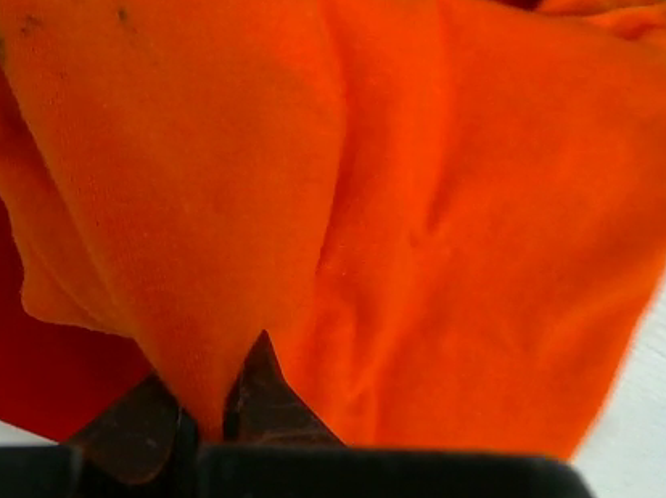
| true distance point (42, 201) to point (489, 269) | 0.13 metres |
| depth of point (380, 389) | 0.20 metres |
| depth reading for point (380, 420) | 0.20 metres |
| camera distance difference point (489, 269) vs point (42, 201) | 0.07 metres |
| point (52, 60) depth value | 0.11 metres |
| Euclidean point (28, 204)–point (52, 60) | 0.03 metres |
| distance between point (380, 420) and point (457, 384) | 0.03 metres |
| point (457, 384) distance from lens | 0.20 metres |
